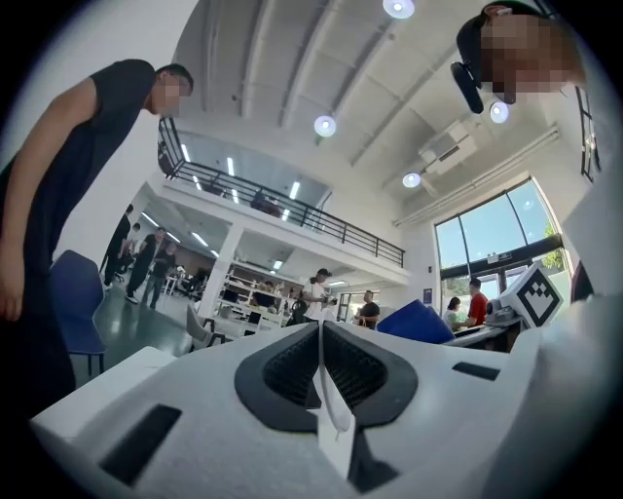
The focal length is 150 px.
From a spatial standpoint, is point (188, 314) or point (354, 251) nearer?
point (188, 314)

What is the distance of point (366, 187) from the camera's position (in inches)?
204.01

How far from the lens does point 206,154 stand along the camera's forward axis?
185.23 inches

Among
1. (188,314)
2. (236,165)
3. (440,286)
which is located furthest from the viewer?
(236,165)

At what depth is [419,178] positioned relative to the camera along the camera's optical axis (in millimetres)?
3553

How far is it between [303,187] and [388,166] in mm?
3412

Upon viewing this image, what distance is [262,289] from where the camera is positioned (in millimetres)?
3000

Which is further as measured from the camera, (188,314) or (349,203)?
(349,203)

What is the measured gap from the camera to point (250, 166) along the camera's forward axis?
5.27 metres

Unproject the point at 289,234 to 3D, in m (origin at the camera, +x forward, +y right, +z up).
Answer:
(3.385, -0.645, 0.346)

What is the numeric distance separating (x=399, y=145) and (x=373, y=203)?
217.9cm

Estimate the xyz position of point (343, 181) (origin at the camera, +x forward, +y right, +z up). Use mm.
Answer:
(4822, 892, 2344)

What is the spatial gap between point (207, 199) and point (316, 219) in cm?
286.9

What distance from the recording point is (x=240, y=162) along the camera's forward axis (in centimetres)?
512.1

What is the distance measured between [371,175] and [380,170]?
1.371ft

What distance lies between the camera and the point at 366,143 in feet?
13.62

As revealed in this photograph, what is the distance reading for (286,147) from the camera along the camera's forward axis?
4230mm
